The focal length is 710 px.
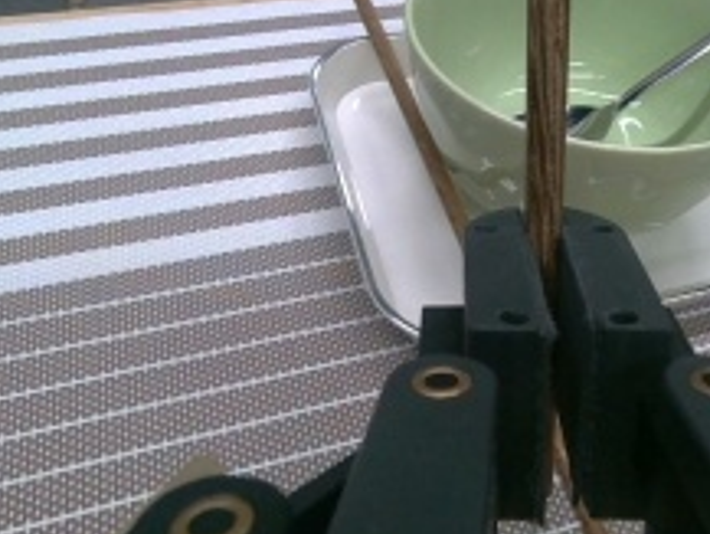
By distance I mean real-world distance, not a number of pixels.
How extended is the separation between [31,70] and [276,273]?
15.1 centimetres

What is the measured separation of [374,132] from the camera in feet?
0.89

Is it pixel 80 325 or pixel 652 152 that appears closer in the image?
pixel 652 152

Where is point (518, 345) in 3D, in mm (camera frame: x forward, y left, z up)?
(76, -18, -9)

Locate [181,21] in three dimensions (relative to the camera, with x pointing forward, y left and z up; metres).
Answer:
(0.327, 0.076, 0.110)

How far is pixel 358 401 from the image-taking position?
20.6 cm

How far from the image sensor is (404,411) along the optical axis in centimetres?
6.9

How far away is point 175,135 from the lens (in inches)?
10.96

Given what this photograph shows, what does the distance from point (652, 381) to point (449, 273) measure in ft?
0.52

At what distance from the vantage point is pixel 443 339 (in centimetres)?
8.8

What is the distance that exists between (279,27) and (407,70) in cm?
7.0

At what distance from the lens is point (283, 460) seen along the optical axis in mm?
197

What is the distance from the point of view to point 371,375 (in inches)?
8.30

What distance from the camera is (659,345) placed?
0.239 feet

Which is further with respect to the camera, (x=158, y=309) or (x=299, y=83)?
(x=299, y=83)

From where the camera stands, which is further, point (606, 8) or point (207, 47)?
point (207, 47)

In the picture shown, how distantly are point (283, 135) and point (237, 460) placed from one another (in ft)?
0.42

